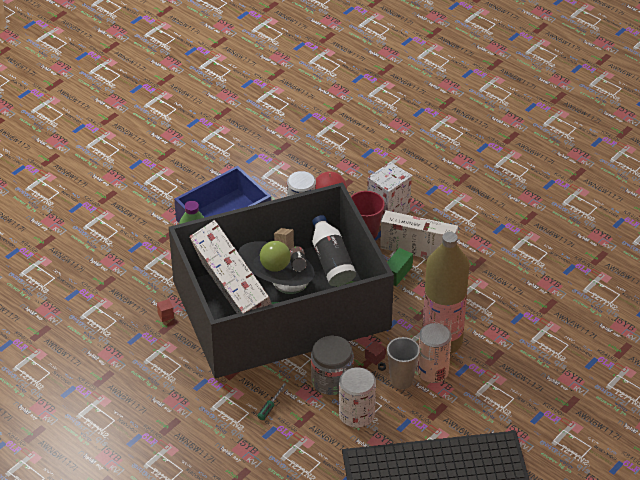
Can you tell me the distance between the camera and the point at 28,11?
4532 millimetres

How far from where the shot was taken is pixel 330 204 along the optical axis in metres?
3.85

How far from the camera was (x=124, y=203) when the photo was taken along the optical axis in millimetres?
4027

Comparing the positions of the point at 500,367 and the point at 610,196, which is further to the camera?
the point at 610,196

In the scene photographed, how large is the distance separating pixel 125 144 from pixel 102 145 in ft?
0.18

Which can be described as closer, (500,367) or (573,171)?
(500,367)

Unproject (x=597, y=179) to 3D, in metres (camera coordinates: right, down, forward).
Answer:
(0.651, -0.142, 4.083)

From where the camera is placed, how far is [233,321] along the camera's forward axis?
11.653 ft

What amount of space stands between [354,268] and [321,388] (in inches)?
14.50

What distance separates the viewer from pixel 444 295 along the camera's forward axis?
3.57 m

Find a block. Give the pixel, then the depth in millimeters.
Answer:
[285,237], 3745 millimeters

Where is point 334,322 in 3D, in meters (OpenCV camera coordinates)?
(0.031, 0.174, 3.668)

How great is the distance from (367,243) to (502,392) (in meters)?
0.43

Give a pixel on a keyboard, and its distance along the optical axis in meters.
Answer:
(440,459), 3.484 meters

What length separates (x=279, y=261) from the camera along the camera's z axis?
3.67 m

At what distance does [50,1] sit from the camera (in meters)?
4.56

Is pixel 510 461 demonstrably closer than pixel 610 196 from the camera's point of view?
Yes

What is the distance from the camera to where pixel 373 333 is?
147.24 inches

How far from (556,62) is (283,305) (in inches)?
47.35
